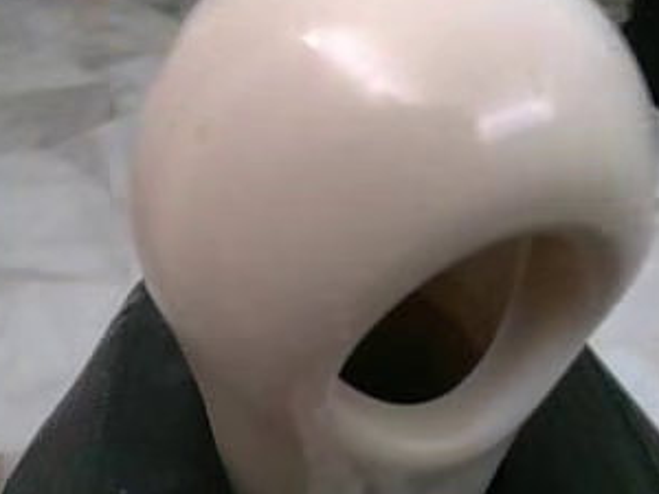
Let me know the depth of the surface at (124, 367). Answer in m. That's 0.067 meters.
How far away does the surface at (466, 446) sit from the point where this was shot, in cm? It's about 6.1 centimeters away.
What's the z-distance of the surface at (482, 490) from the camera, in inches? Roughly 2.7 inches.
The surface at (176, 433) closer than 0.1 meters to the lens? yes
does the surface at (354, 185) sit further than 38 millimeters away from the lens yes
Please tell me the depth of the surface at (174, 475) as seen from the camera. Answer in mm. I'd estimate 62 millimeters.
